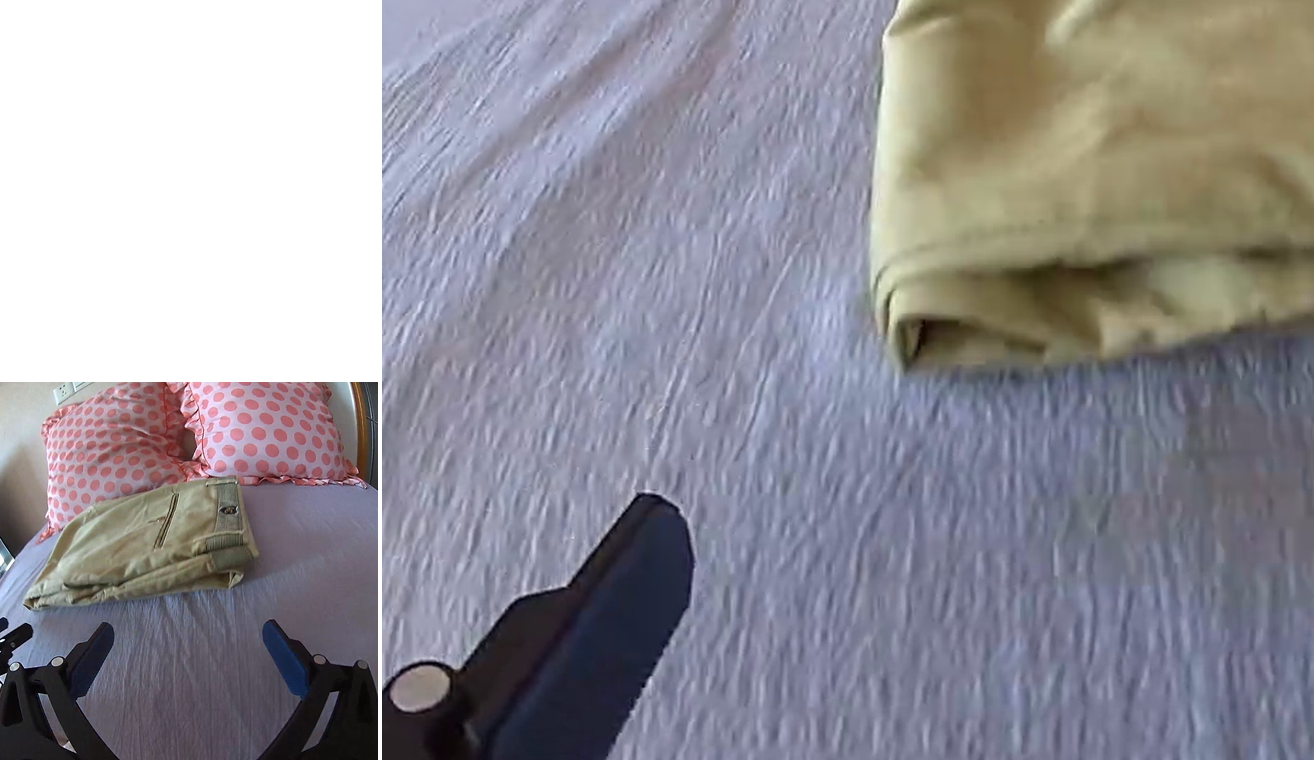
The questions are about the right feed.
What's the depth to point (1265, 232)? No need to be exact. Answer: 13 cm
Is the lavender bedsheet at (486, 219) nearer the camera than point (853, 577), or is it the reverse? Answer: point (853, 577)
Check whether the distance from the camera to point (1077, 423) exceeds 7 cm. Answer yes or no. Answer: yes
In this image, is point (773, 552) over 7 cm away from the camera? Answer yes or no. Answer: yes
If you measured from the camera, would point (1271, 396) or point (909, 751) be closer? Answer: point (909, 751)
